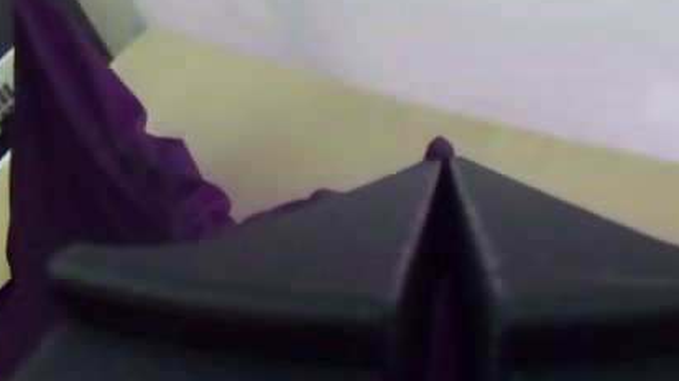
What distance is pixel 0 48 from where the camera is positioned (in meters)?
1.476

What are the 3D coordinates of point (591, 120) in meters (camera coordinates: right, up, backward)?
(0.285, 0.071, -0.598)

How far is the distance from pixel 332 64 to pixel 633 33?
18.83 inches

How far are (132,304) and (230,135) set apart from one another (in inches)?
23.40

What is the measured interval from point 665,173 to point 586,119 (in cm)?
20.7

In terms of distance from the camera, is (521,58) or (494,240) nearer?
(494,240)

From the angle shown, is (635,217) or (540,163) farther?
(540,163)

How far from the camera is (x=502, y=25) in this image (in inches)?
22.38

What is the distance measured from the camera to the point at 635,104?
0.537 m

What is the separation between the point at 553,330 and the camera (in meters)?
0.039

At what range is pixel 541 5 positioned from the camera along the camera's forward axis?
0.514 meters

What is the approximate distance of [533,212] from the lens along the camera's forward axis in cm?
6.7

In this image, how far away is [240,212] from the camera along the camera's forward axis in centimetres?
54.9

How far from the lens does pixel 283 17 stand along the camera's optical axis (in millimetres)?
836

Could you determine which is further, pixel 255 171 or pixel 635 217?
pixel 255 171

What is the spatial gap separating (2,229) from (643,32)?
0.794 metres

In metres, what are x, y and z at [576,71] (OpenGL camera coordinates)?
(0.251, 0.121, -0.554)

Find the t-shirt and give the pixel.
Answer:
[69, 140]
